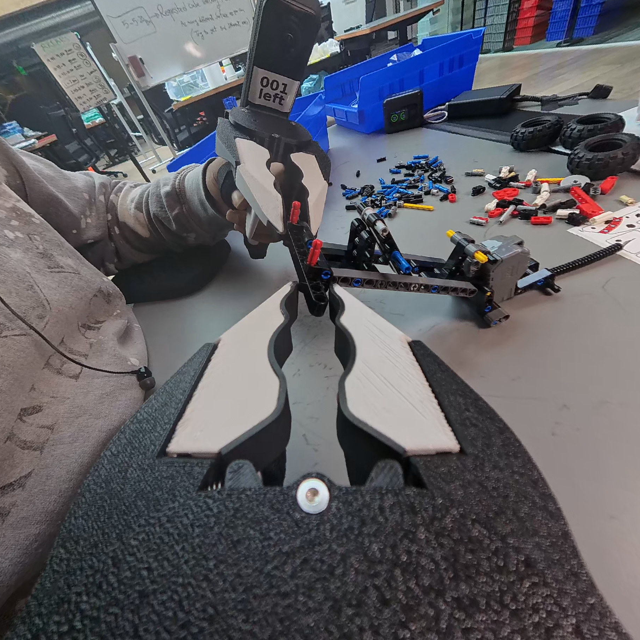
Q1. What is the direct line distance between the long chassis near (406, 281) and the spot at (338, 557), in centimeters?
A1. about 15.3 centimeters

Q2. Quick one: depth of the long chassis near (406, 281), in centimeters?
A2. about 17.6 centimeters

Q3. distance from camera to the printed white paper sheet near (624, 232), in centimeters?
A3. about 24.3 centimeters

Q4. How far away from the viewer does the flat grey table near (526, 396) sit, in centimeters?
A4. about 17.7 centimeters

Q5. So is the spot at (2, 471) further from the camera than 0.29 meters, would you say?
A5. no

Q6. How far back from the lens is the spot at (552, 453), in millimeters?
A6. about 155 millimeters

